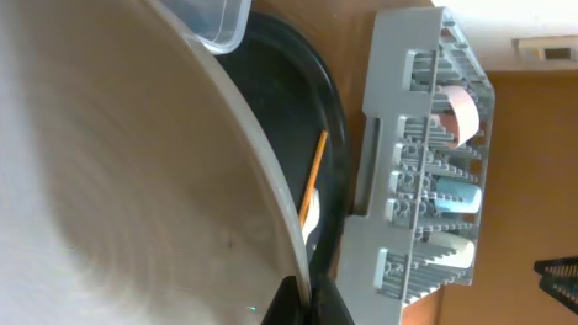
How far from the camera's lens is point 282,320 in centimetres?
7.1

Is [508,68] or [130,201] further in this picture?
[508,68]

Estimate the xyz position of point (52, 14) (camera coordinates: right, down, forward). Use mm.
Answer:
(-66, -42, 114)

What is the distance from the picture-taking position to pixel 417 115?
1.797ft

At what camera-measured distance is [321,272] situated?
1.729 ft

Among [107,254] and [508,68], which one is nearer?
[107,254]

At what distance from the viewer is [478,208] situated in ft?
2.911

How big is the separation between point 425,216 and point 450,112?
0.743ft

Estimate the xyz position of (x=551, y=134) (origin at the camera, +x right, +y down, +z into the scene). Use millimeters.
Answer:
(689, -73, 1004)

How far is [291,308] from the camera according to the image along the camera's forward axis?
0.250ft

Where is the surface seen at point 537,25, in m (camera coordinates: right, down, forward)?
(0.537, -0.296, 0.821)

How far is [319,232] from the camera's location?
527 millimetres

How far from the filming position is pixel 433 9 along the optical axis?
55.0 centimetres

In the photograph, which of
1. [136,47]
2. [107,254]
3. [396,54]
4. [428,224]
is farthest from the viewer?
[428,224]

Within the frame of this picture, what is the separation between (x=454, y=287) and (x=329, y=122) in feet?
2.724

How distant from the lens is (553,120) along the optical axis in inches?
39.50

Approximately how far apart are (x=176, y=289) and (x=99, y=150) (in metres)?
0.051

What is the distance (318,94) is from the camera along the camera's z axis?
485mm

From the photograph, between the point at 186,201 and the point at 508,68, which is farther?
the point at 508,68

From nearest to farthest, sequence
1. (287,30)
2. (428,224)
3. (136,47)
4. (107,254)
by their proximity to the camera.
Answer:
1. (136,47)
2. (107,254)
3. (287,30)
4. (428,224)

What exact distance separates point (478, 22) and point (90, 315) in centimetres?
94.5

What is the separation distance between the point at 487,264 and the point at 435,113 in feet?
1.836

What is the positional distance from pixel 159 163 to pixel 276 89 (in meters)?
0.310
